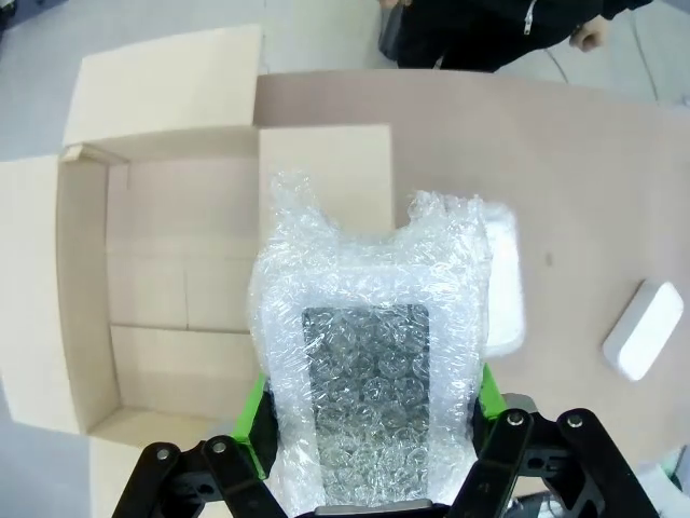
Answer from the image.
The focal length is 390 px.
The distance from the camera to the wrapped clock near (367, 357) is 0.116 m.
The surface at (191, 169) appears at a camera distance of 0.448 m.
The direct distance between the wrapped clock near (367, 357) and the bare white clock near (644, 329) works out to 0.483 m.
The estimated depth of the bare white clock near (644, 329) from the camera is 0.400 m.
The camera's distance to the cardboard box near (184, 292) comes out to 0.458 m.
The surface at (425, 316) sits 0.113 m from the camera.
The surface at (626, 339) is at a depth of 0.406 m.
